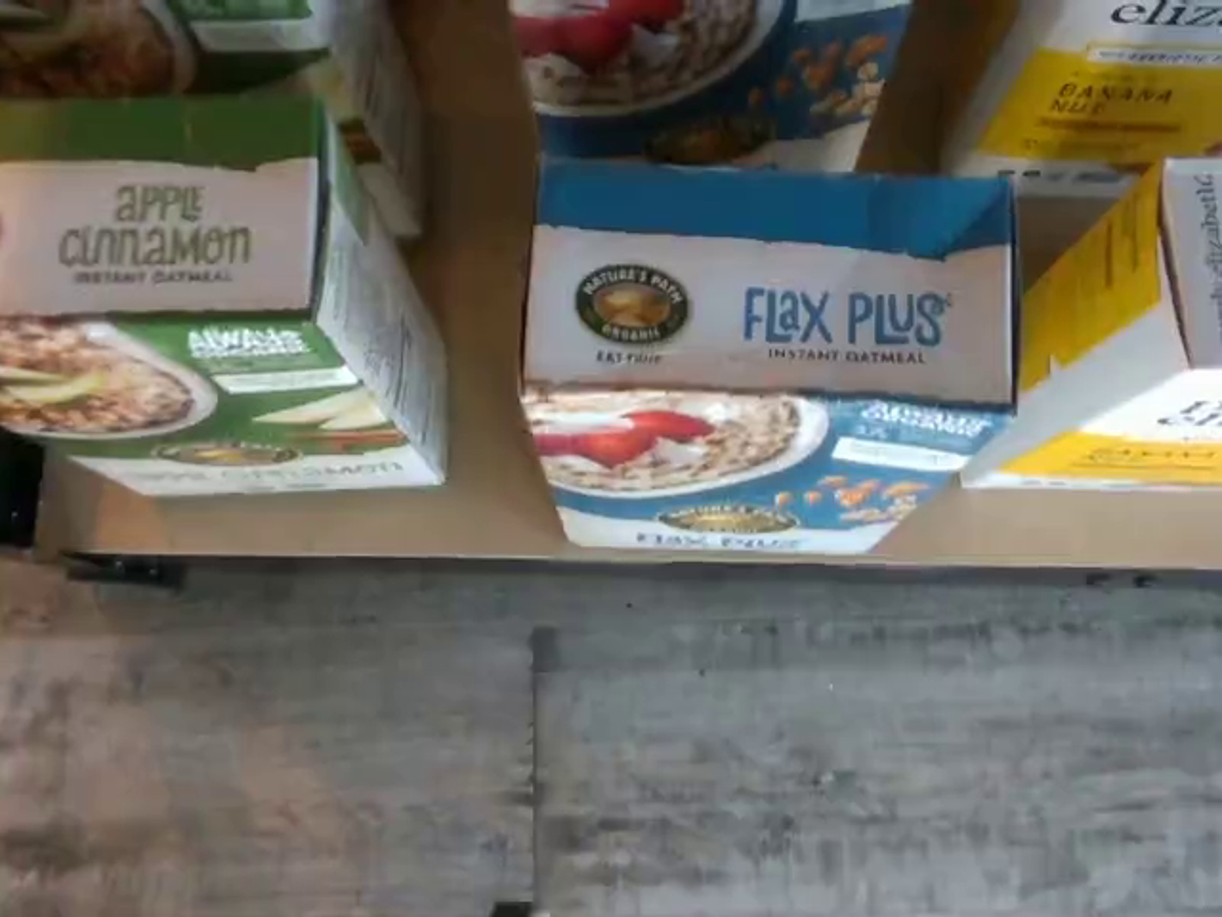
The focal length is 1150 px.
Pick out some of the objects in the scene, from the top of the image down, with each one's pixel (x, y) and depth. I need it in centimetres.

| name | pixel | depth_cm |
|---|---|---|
| green oatmeal box | [350, 54] | 38.1 |
| blue oatmeal box | [787, 83] | 39.2 |
| yellow white food box | [1077, 96] | 41.3 |
| green oatmeal box | [199, 295] | 29.1 |
| blue oatmeal box | [715, 360] | 29.1 |
| yellow white food box | [1121, 365] | 32.1 |

